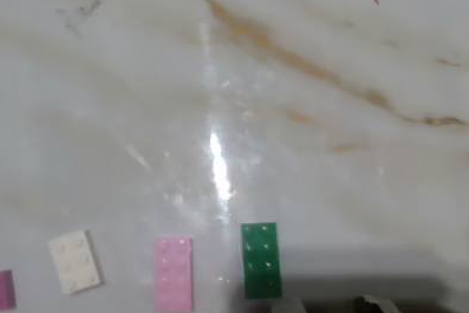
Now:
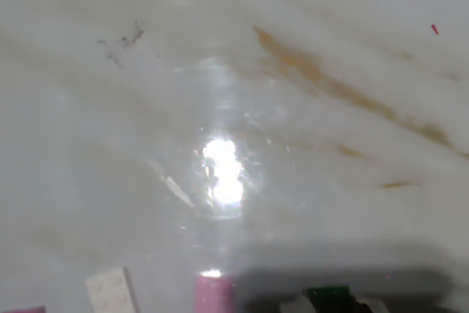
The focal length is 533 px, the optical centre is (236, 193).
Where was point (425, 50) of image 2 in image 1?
[370, 19]
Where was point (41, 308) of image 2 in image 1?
[8, 272]
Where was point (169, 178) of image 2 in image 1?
[129, 146]
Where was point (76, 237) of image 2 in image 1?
[39, 203]
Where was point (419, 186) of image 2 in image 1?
[365, 148]
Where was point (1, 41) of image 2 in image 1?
out of view
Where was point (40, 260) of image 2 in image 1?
[5, 225]
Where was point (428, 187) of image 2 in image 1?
[373, 149]
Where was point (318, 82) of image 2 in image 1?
[268, 51]
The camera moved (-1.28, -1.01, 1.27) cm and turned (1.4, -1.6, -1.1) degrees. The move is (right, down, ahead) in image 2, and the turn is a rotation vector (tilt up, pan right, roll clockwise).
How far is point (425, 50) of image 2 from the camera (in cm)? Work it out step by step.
In image 1: (370, 19)
Lens distortion: small
Without the rotation = (370, 19) rotated by (-1.4, 1.6, 1.1) degrees = (388, 35)
Shift in x = 388 - 425 = -37 px
Pixels from centre = 388 - 236 = 152 px
Depth = (focal length · move right - pixels from centre · move ahead) / shift = (533 · (-1.28) - 152 · 1.27) / (-37) = (-682.24 - 193.04) / (-37) = -875.28 / (-37) = 23.7 cm
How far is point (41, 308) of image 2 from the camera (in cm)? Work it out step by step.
In image 1: (8, 272)
Lens distortion: small
Without the rotation = (8, 272) rotated by (-1.4, 1.6, 1.1) degrees = (23, 280)
Shift in y = 280 - 308 = -28 px
Pixels from centre = 280 - 193 = 87 px
Depth = (focal length · move down - pixels from centre · move ahead) / shift = (533 · (-1.01) - 87 · 1.27) / (-28) = (-538.33 - 110.49) / (-28) = -648.82 / (-28) = 23.2 cm
